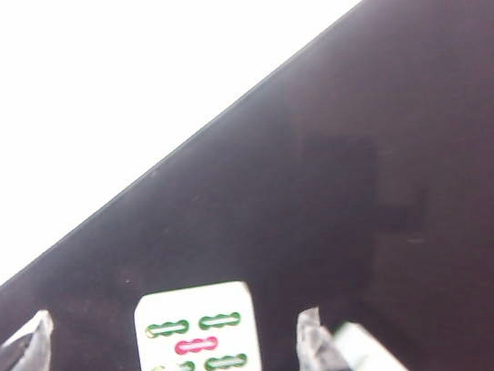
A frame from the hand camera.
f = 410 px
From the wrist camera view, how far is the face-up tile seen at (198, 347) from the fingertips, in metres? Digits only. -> 0.070
